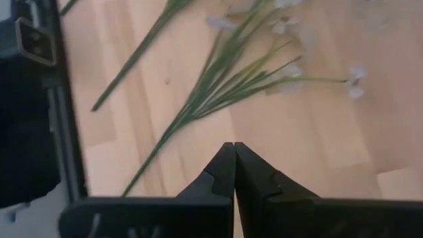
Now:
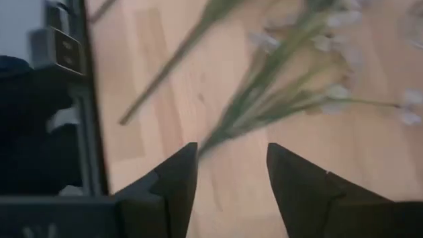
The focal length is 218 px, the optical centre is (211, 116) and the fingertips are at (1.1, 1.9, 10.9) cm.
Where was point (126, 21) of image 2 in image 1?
[95, 12]
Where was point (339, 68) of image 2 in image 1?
[294, 49]
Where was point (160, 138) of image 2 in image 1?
[130, 122]
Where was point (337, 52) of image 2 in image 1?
[292, 34]
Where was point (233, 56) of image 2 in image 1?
[197, 41]
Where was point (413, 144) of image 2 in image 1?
[361, 116]
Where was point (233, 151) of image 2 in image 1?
[199, 130]
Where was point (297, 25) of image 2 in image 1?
[254, 9]
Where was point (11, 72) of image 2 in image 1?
out of view
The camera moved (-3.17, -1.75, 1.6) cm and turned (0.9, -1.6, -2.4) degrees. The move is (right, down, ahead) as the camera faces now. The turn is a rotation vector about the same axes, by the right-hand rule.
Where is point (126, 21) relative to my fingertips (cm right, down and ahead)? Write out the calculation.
In image 1: (95, 12)
Lens distortion: small, but the shift is too small to rely on once the turn is undone
Estimated depth ~ 26.9 cm
Right of the camera = (x - centre x) * depth / focal length = (126 - 211) * 26.9 / 218 = -10.5 cm
Down from the camera = (y - centre y) * depth / focal length = (21 - 116) * 26.9 / 218 = -11.7 cm
Offset = (right, down, depth) - fingertips = (-10.5, -11.7, 26.9) - (1.1, 1.9, 10.9) = (-11.6, -13.6, 16.0) cm
Between the fingers? no
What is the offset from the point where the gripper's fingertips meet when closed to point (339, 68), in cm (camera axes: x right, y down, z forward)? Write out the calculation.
In image 1: (294, 49)
Lens distortion: small
Corrected for the turn = (294, 49) rotated by (-0.9, 1.6, 2.4) degrees = (303, 56)
Parallax in x = 303 - 339 = -36 px
Pixels from centre = 303 - 211 = 92 px
Depth = (focal length * move right - pixels from centre * move ahead) / parallax = (218 * (-3.17) - 92 * 1.6) / (-36) = (-691.06 - 147.2) / (-36) = -838.26 / (-36) = 23.3 cm
Right of the camera = (x - centre x) * depth / focal length = (339 - 211) * 23.3 / 218 = 13.7 cm
Down from the camera = (y - centre y) * depth / focal length = (68 - 116) * 23.3 / 218 = -5.1 cm
Offset = (right, down, depth) - fingertips = (13.7, -5.1, 23.3) - (1.1, 1.9, 10.9) = (12.6, -7.0, 12.4) cm
Between the fingers? no
